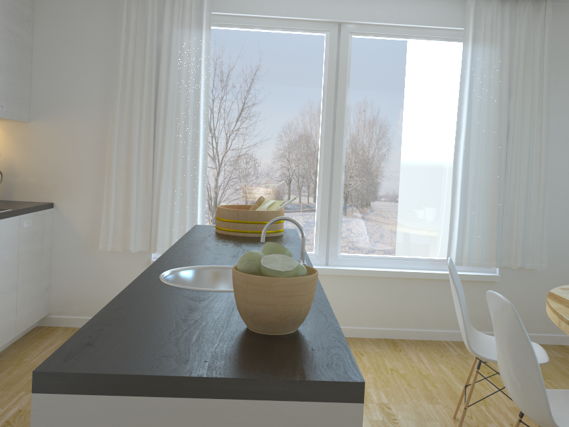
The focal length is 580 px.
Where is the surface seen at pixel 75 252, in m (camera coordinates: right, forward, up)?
(-1.60, 4.46, -0.30)

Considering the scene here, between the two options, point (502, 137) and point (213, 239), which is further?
point (502, 137)

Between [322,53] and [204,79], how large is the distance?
0.95 m

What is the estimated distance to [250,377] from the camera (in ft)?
3.52

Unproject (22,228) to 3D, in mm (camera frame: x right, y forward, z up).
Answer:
(-1748, 3886, -100)

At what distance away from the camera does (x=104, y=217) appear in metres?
4.37

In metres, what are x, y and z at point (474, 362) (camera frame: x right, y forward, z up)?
(1.00, 3.07, -0.78)

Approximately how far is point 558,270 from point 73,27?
423 cm

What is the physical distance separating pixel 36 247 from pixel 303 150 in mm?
2092

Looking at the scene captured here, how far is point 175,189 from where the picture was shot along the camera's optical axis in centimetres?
433

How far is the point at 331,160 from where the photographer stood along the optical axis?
180 inches

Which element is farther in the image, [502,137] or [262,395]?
[502,137]

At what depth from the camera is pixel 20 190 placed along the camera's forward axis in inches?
173

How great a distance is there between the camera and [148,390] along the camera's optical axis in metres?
1.07

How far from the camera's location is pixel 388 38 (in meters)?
4.48

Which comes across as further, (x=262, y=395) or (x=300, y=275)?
(x=300, y=275)

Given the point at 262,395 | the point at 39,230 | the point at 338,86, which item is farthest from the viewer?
the point at 338,86

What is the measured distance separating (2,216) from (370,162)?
104 inches

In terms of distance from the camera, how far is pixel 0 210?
3.65m

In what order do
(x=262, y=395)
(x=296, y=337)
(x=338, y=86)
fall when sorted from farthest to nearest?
(x=338, y=86)
(x=296, y=337)
(x=262, y=395)

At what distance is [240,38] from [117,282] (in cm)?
212

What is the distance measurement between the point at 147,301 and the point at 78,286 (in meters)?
3.16

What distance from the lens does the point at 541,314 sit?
463 cm
